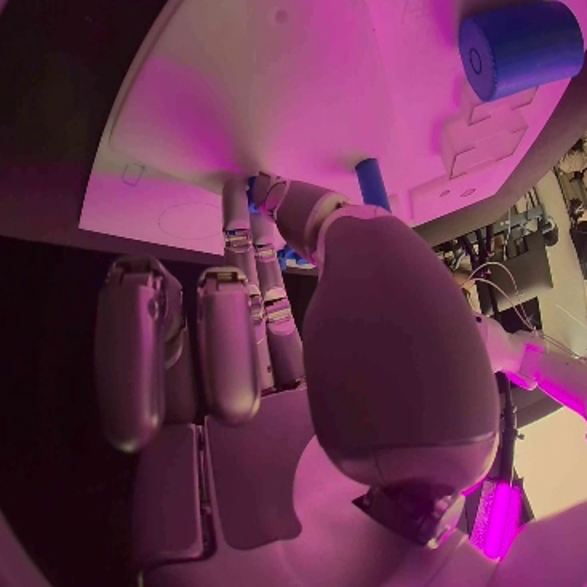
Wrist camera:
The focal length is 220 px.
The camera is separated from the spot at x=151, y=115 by 6.8 cm.
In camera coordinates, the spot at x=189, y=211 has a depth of 16.4 cm.
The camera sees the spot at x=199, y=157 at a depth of 9.7 cm.
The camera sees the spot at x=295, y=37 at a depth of 5.4 cm.
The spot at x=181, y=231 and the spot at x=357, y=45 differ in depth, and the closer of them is the spot at x=357, y=45.
